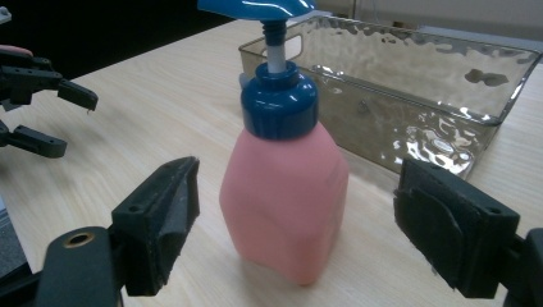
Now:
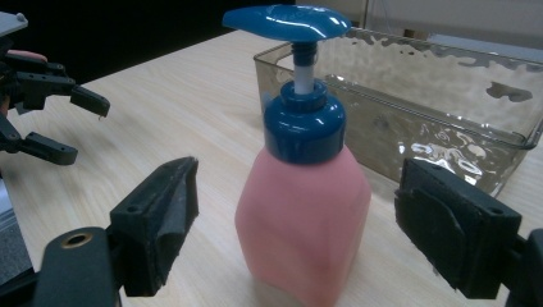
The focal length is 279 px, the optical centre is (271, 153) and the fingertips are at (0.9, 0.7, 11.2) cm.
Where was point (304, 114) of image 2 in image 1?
[278, 92]
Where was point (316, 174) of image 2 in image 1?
[292, 149]
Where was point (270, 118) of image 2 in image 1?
[247, 98]
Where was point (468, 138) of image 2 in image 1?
[441, 118]
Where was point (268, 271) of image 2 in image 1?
[254, 250]
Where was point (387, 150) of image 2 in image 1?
[368, 134]
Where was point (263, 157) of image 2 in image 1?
[242, 136]
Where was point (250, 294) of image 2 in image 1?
[238, 273]
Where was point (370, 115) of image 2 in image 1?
[352, 101]
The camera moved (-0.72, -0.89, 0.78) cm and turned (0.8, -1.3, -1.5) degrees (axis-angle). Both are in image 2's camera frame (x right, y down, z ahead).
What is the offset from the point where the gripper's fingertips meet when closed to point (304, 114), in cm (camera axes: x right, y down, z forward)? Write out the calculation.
Same point in image 1: (278, 92)
Lens distortion: small
With the camera's turn undone = (278, 92) rotated by (-0.8, 1.3, 1.5) degrees = (286, 96)
Parallax in x = 286 - 304 = -18 px
Pixels from centre = 286 - 271 = 15 px
Depth = (focal length · move right - pixels from centre · move ahead) / parallax = (279 · (-0.72) - 15 · 0.78) / (-18) = (-200.88 - 11.7) / (-18) = -212.58 / (-18) = 11.8 cm
Right of the camera = (x - centre x) · depth / focal length = (304 - 271) · 11.8 / 279 = 1.4 cm
Down from the camera = (y - centre y) · depth / focal length = (114 - 153) · 11.8 / 279 = -1.6 cm
Offset = (right, down, depth) - fingertips = (1.4, -1.6, 11.8) - (0.9, 0.7, 11.2) = (0.5, -2.3, 0.6) cm
Is that point where the fingertips would close? no
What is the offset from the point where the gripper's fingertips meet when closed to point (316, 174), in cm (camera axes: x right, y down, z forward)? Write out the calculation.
Same point in image 1: (292, 149)
Lens distortion: small
With the camera's turn undone = (292, 149) rotated by (-0.8, 1.3, 1.5) degrees = (298, 154)
Parallax in y = 154 - 174 = -20 px
Pixels from centre = 154 - 153 = 1 px
Depth = (focal length · move down - pixels from centre · move ahead) / parallax = (279 · (-0.89) - 1 · 0.78) / (-20) = (-248.31 - 0.78) / (-20) = -249.09 / (-20) = 12.5 cm
Right of the camera = (x - centre x) · depth / focal length = (316 - 271) · 12.5 / 279 = 2.0 cm
Down from the camera = (y - centre y) · depth / focal length = (174 - 153) · 12.5 / 279 = 0.9 cm
Offset = (right, down, depth) - fingertips = (2.0, 0.9, 12.5) - (0.9, 0.7, 11.2) = (1.1, 0.2, 1.3) cm
Is that point where the fingertips would close? maybe
